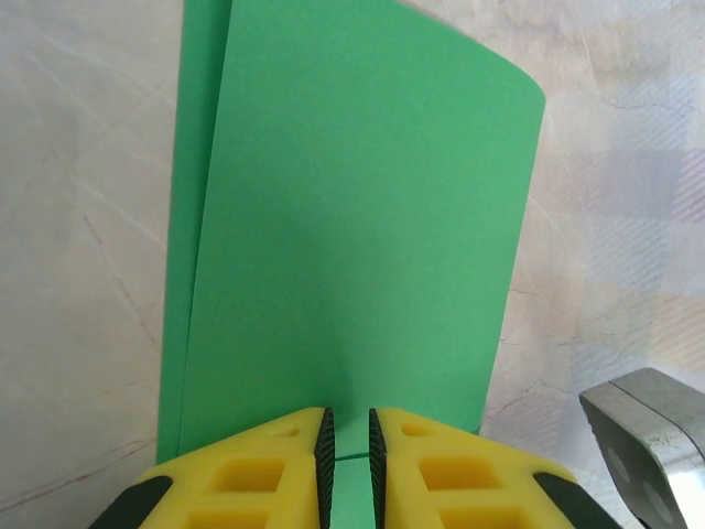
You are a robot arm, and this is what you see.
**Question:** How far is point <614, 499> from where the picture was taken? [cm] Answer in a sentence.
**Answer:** The range from the camera to point <614, 499> is 26.8 cm.

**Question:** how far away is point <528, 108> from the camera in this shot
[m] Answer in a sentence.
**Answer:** In camera coordinates, point <528, 108> has a depth of 0.129 m.

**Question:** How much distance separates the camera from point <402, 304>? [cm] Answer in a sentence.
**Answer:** Point <402, 304> has a depth from the camera of 10.6 cm.

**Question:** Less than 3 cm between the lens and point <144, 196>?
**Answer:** no

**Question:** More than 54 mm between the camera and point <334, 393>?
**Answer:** yes

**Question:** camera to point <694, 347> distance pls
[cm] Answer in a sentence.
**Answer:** Point <694, 347> has a depth from the camera of 36.8 cm.

